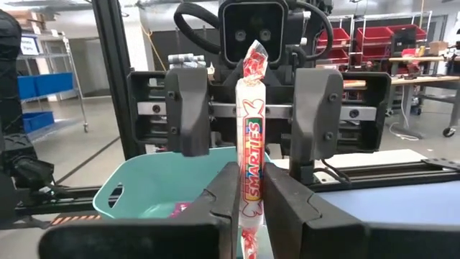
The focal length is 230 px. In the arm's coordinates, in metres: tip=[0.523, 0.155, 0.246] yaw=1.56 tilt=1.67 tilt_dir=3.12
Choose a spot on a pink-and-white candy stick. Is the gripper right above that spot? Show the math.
Pink-and-white candy stick: at (251, 123)
Where the gripper would land: (254, 170)
Error right in the picture ≈ 0.001 m
Error up in the picture ≈ -0.005 m, ignoring height (the point only appears above the landing spot because of the viewpoint)
Picture right, in the arm's axes = (cos(yaw), sin(yaw)) = (cos(1.56), sin(1.56)) = (0.011, 1.000)
Picture up, in the arm's axes = (-sin(yaw), cos(yaw)) = (-1.000, 0.011)
Move = error right × picture right + error up × picture up = 0.001 × (0.011, 1.000) + (-0.005) × (-1.000, 0.011) = (0.005, 0.001) m
New position = tip + move = (0.523, 0.155) + (0.005, 0.001) = (0.528, 0.156) m
Length of the move = √(0.005² + 0.001²) = 0.005 m
Lined up (within 0.02 m)? 0.005 < 0.02, so yes
